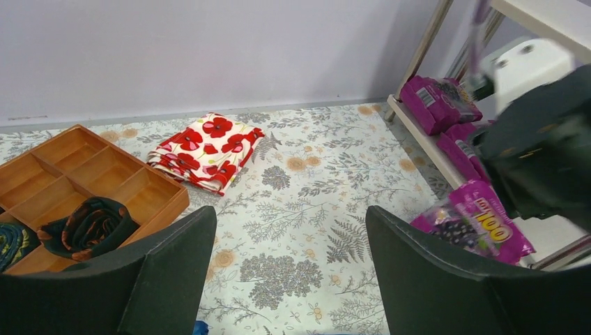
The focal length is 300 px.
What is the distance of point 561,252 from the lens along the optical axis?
44.4 centimetres

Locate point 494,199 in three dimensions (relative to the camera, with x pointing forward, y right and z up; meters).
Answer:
(0.450, 0.300, -0.044)

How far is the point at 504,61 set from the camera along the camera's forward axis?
23.5 cm

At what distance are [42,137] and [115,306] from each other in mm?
696

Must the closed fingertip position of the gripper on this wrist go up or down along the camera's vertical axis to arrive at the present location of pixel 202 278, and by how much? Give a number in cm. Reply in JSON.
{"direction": "down", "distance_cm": 2.6}

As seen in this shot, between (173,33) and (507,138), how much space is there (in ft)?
1.913

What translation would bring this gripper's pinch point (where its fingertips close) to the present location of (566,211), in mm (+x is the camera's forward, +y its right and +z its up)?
(42, 176, -7)

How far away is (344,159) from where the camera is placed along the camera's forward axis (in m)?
0.672

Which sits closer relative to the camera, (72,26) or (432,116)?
(72,26)

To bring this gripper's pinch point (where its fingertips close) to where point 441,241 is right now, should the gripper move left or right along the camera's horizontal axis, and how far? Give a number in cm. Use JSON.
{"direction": "right", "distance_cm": 4.9}

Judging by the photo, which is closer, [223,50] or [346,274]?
[346,274]

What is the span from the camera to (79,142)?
55.8 centimetres

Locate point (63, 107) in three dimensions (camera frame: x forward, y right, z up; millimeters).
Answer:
(602, -475, 128)

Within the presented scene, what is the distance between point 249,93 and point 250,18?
17.8cm

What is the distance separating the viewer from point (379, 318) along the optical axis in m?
0.455

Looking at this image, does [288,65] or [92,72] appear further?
[288,65]

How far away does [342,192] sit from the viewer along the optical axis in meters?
0.607

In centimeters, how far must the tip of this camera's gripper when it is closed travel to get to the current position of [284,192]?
43.5

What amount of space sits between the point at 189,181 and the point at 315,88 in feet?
1.368

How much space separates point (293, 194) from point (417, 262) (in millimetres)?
499

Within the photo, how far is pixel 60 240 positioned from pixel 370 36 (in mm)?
720

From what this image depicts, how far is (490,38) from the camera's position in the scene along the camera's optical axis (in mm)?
698

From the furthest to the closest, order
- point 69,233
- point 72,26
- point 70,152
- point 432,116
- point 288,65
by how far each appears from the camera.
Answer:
point 288,65, point 432,116, point 70,152, point 72,26, point 69,233

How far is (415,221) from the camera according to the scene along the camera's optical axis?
52.7 centimetres

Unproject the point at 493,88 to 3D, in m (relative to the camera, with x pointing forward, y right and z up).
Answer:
(0.237, 0.157, 0.065)

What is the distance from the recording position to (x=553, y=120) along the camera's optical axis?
0.153 m

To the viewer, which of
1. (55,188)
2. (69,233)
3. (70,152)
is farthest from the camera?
(70,152)
